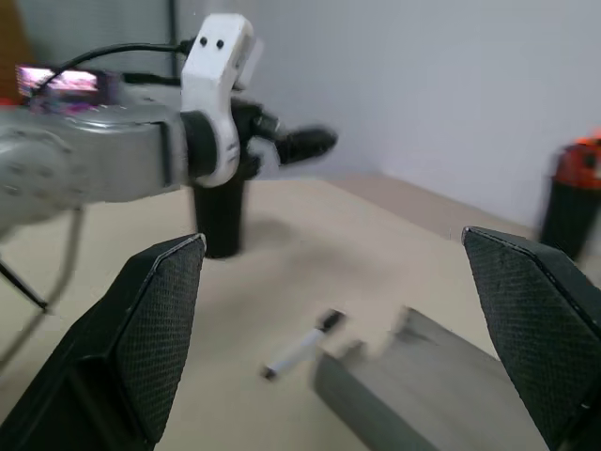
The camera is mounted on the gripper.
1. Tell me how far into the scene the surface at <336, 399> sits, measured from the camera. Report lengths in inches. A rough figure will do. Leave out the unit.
10
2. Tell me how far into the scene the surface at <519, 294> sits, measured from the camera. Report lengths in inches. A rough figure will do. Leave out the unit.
3
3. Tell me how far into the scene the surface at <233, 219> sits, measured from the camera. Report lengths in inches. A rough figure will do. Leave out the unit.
17
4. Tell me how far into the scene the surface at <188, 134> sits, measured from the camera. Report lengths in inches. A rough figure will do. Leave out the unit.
11
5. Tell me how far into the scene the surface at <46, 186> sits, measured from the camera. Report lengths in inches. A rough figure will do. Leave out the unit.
8
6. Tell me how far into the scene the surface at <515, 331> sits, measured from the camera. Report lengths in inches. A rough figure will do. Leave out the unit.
3
